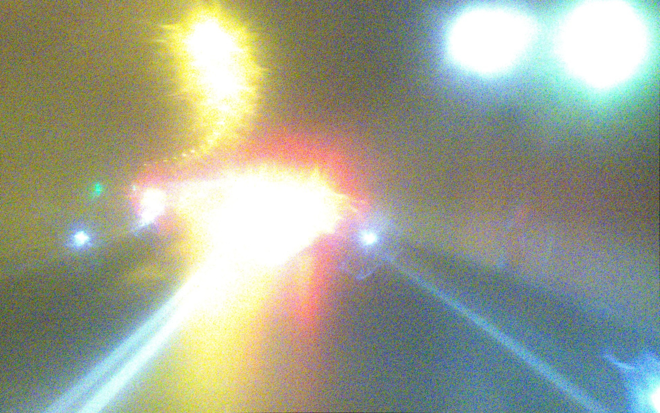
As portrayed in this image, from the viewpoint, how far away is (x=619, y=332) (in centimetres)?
1149

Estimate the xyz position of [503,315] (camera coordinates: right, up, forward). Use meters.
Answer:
(1.98, -1.28, 13.34)

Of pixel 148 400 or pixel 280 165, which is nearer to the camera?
pixel 148 400

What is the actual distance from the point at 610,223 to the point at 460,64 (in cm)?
676

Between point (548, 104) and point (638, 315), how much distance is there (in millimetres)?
6602

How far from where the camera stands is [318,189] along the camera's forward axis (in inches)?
1159

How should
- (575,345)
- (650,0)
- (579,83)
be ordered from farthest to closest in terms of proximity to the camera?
(579,83) > (650,0) > (575,345)

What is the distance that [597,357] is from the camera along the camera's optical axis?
9497 mm

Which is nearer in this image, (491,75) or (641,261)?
(641,261)

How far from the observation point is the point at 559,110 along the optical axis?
1702 cm

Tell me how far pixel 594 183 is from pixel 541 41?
11.4 feet

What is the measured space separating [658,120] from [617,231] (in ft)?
6.55

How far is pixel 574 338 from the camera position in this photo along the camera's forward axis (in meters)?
10.6

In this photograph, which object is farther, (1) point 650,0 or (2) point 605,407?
(1) point 650,0

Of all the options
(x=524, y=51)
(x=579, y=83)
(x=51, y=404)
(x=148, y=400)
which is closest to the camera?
(x=51, y=404)

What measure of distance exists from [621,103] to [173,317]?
5.75m

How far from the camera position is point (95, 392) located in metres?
8.66

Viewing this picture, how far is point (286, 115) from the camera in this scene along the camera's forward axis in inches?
48.5

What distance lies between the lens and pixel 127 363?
9.66m

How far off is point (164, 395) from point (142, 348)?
2.30 metres

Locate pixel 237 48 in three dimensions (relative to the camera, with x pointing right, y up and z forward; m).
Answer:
(-2.24, 3.79, 29.18)

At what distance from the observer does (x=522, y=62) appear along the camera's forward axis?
1955 centimetres

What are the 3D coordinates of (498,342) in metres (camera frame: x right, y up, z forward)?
(1.74, -1.42, 11.99)
